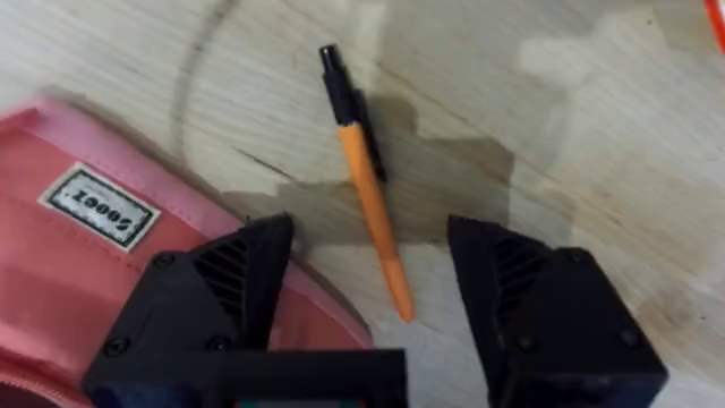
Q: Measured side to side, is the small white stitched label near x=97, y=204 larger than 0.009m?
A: Yep.
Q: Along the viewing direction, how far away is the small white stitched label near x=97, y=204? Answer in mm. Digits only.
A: 160
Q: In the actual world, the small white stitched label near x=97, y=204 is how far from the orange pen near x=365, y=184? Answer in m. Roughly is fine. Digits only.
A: 0.11
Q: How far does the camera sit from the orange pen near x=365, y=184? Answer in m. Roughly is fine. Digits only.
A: 0.19
